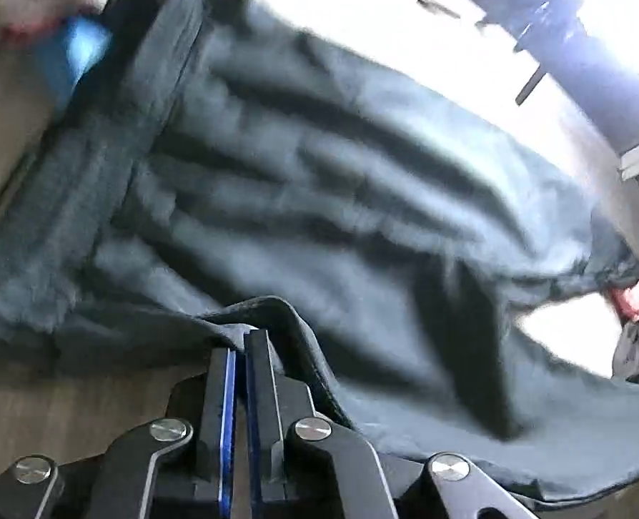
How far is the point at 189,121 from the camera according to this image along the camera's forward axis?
210 millimetres

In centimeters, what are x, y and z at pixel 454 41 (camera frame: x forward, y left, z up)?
(48.8, -18.2, 26.7)

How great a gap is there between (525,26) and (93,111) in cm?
67.6

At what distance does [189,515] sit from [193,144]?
18.3cm

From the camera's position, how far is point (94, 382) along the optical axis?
16.1 cm

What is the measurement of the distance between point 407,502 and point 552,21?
742 mm

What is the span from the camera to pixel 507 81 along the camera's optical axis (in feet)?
1.811

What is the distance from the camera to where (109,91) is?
0.589 ft

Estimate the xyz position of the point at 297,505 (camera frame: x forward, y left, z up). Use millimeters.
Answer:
(67, 2, -42)

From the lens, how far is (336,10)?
0.354m

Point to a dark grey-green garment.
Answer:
(321, 171)

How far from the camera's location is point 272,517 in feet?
0.218

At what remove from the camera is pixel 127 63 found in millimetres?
184

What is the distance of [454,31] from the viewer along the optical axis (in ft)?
1.647

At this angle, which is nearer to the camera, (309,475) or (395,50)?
(309,475)

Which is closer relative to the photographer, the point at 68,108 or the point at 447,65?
the point at 68,108

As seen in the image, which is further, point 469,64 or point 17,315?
point 469,64

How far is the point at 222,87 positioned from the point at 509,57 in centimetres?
57.0
